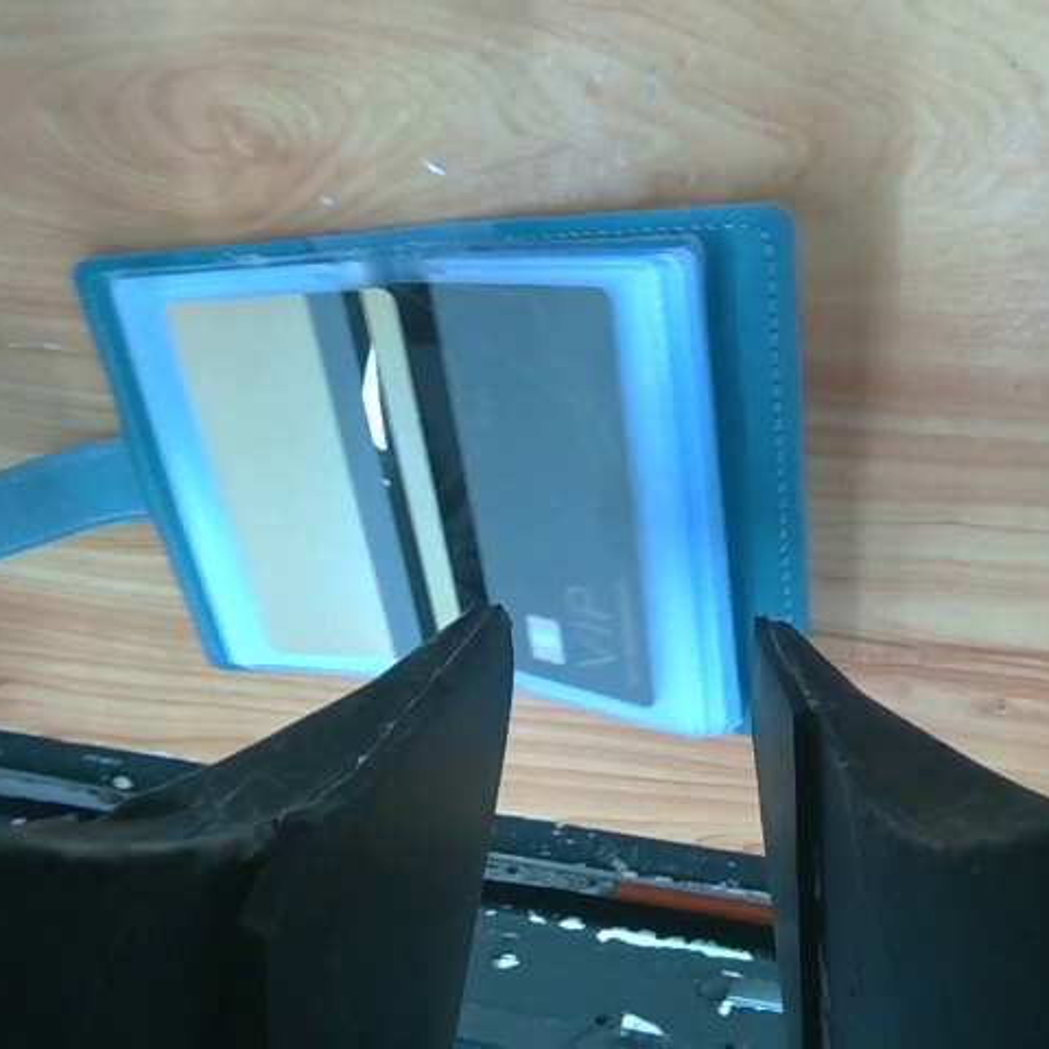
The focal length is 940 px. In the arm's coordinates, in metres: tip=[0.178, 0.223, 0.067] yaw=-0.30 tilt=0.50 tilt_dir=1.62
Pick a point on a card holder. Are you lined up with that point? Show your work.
Card holder: at (464, 414)
Where the gripper would land: (661, 558)
Offset right in the picture ≈ -0.041 m
Offset up in the picture ≈ 0.022 m
Picture right, in the arm's axes = (cos(yaw), sin(yaw)) = (cos(-0.30), sin(-0.30)) = (0.955, -0.296)
Picture up, in the arm's axes = (-sin(yaw), cos(yaw)) = (0.296, 0.955)
Move = offset right × picture right + offset up × picture up = -0.041 × (0.955, -0.296) + 0.022 × (0.296, 0.955) = (-0.033, 0.033) m
Target = tip + move = (0.178, 0.223) + (-0.033, 0.033) = (0.145, 0.256) m
Distance to move = √((-0.033)² + 0.033²) = 0.047 m
Lined up (within 0.02 m)? 0.047 ≥ 0.02, so no
